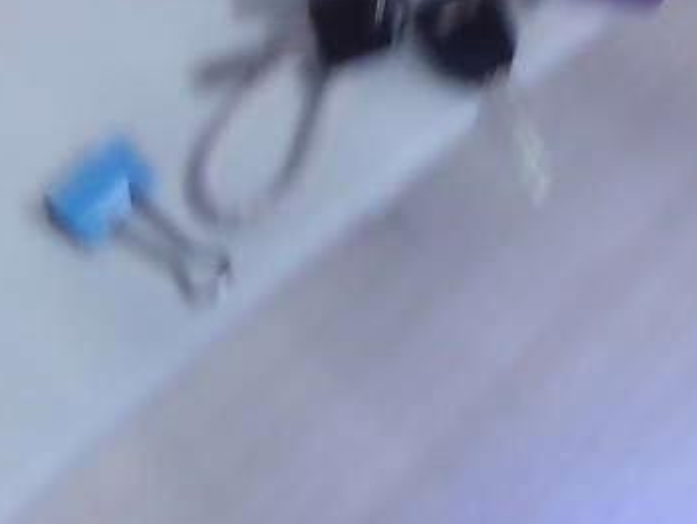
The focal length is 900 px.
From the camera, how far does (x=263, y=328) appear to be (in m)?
0.287

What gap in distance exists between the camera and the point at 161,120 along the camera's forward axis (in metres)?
0.241

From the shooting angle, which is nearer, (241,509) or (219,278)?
(219,278)

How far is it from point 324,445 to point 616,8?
15.8 centimetres

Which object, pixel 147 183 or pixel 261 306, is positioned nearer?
pixel 147 183

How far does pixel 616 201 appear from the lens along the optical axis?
1.060ft

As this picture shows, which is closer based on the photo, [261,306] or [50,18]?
[50,18]

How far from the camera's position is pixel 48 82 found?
24.1 centimetres

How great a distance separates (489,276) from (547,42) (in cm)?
7.9

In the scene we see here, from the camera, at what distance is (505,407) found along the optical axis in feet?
0.949

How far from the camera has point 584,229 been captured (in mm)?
317

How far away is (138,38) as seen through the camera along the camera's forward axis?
249mm

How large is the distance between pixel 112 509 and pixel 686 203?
219mm

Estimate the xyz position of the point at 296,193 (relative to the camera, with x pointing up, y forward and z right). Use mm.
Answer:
(18, 238, -14)

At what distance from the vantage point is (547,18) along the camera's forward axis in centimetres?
27.0

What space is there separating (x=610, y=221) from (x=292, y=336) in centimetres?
11.9

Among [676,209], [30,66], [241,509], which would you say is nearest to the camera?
[30,66]

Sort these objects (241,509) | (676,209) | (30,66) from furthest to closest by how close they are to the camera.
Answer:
(676,209) → (241,509) → (30,66)

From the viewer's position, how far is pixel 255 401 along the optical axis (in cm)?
27.8

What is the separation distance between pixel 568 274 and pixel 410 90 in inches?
3.74

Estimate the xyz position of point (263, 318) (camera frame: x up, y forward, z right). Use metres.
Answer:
(-0.018, 0.288, -0.027)

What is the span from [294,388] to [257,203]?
0.072 metres

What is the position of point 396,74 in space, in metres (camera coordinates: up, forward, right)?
(0.053, 0.256, 0.013)
